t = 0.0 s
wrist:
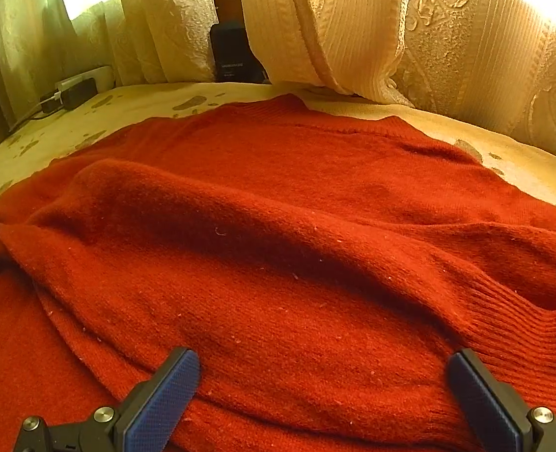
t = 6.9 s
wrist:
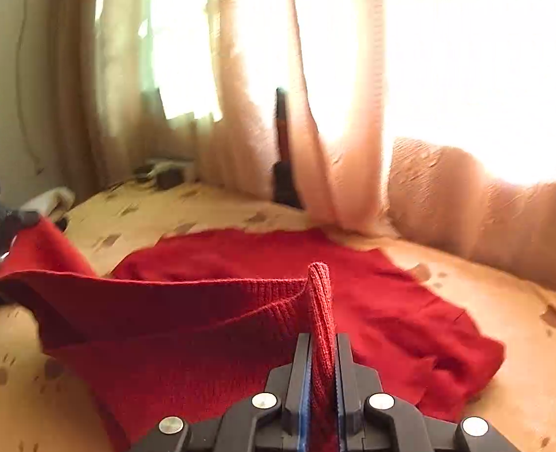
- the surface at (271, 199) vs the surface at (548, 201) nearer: The surface at (548, 201).
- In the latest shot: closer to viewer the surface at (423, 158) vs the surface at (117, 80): The surface at (423, 158).
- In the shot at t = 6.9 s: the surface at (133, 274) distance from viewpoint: 13.8 in.
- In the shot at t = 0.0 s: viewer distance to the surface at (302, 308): 4.4 in.
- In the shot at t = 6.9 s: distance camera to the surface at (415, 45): 13.5 in.
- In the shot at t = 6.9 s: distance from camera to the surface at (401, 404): 2.5 in.
